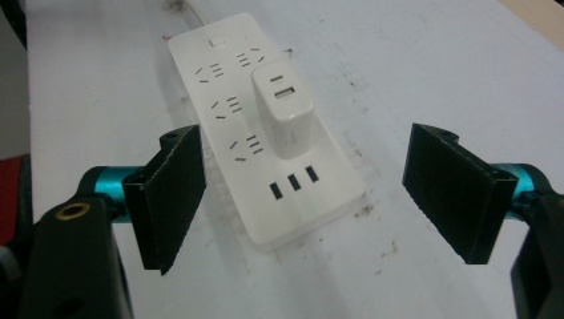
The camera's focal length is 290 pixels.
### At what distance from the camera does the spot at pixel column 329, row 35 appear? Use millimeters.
approximately 308 mm

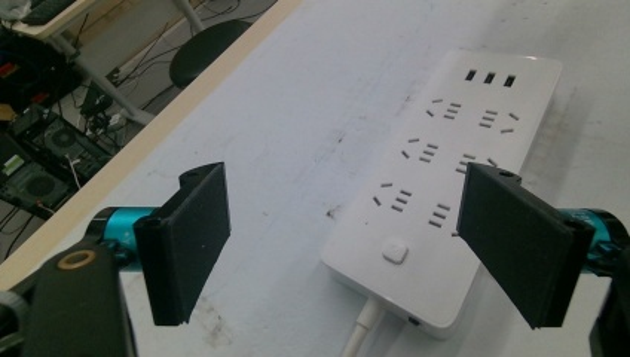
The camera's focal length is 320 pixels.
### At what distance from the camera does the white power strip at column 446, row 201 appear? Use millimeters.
approximately 201 mm

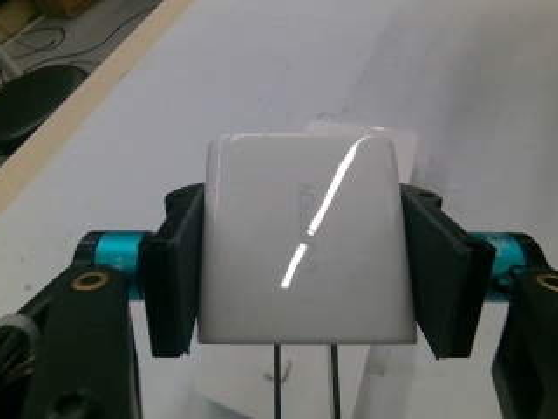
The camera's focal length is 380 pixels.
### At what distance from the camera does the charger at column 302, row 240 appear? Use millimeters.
approximately 92 mm

